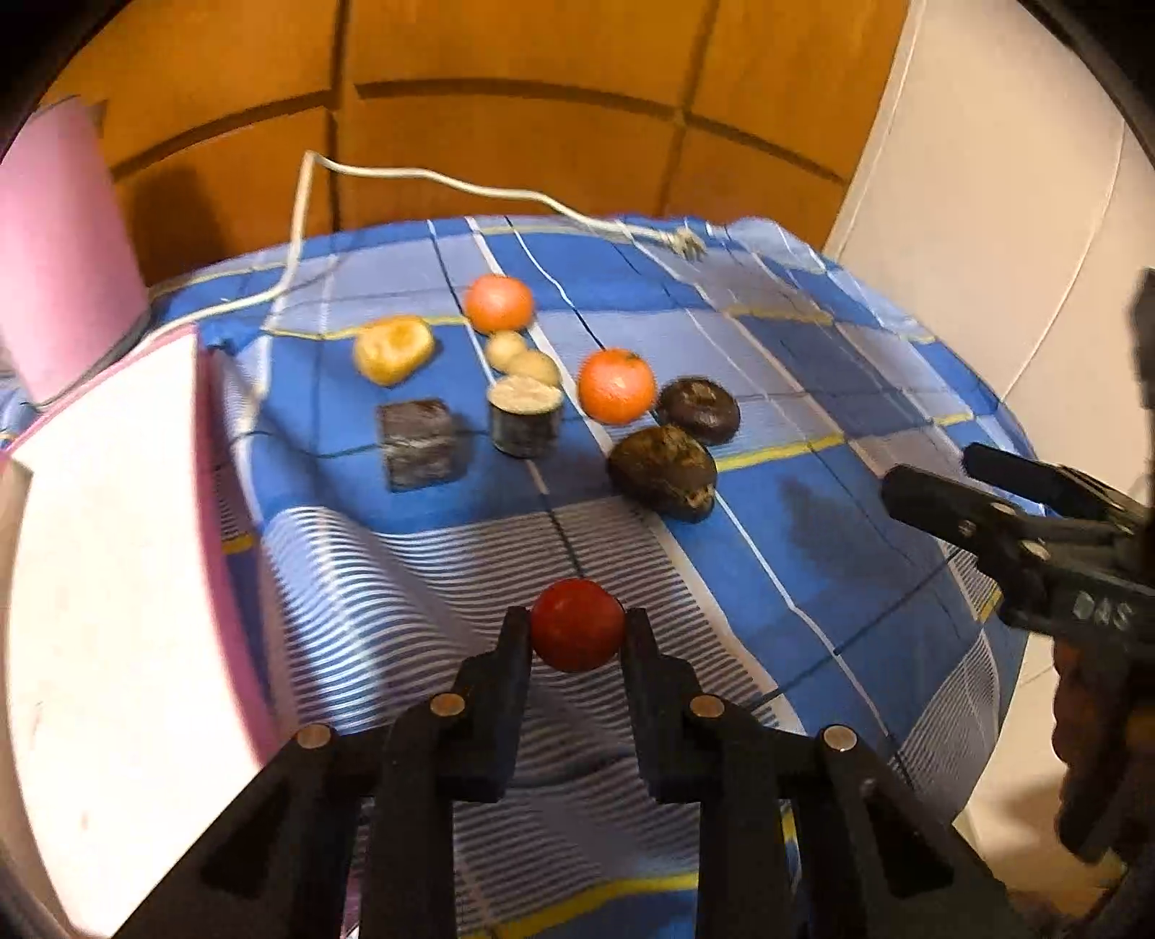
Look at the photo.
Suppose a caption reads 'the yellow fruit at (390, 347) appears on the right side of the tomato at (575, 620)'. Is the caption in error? Yes.
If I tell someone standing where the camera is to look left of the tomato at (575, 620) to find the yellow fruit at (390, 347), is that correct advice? Yes.
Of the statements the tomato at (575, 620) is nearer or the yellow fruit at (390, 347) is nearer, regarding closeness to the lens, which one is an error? The yellow fruit is nearer.
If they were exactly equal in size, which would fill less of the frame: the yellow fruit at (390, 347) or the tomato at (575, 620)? The yellow fruit.
